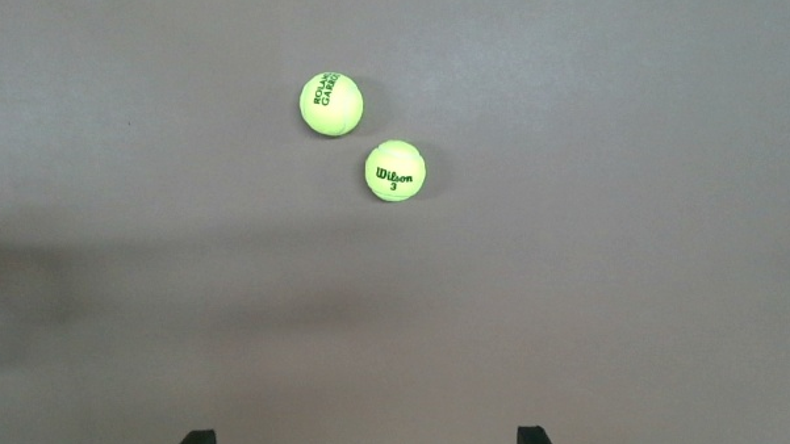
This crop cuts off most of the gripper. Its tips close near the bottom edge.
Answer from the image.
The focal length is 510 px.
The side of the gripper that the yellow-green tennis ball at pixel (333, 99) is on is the left.
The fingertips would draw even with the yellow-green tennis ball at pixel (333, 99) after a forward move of 15.2 inches.
